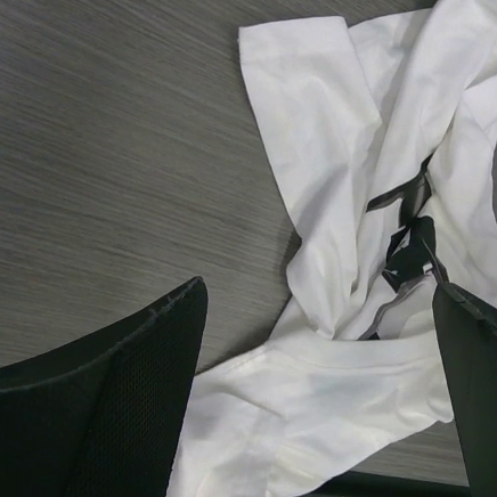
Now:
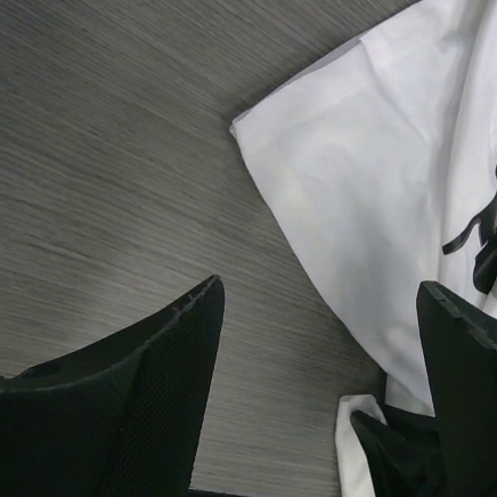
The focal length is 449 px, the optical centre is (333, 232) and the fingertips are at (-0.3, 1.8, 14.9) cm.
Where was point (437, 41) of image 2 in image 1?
[386, 48]
